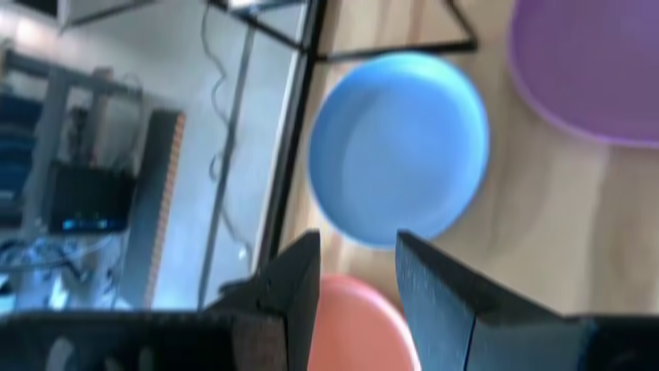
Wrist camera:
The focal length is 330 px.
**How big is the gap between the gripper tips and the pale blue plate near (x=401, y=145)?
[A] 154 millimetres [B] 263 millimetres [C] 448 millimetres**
B

